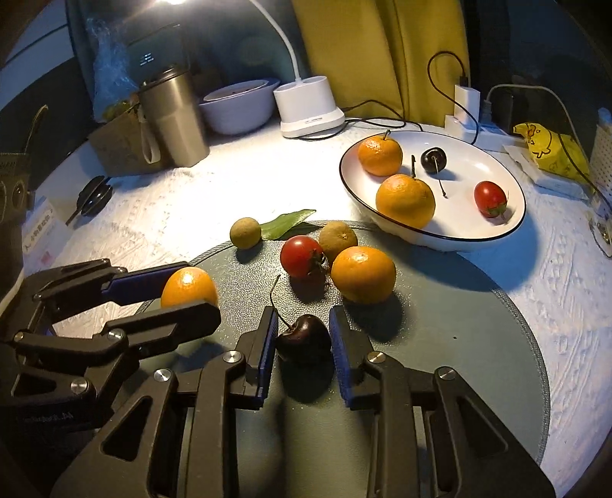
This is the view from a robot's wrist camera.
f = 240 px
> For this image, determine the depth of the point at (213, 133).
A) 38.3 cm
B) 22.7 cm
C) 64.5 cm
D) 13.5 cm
A)
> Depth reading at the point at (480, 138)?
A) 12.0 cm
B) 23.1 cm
B)
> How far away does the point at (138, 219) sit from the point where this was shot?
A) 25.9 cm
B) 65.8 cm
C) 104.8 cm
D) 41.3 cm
A)
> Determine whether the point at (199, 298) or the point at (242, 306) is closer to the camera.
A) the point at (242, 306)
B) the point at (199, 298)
B)
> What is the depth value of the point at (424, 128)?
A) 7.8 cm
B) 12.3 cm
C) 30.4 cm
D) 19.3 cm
C)
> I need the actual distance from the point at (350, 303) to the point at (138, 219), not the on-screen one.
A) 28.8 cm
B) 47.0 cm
A)
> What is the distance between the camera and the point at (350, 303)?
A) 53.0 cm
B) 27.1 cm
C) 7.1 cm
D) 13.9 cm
D)
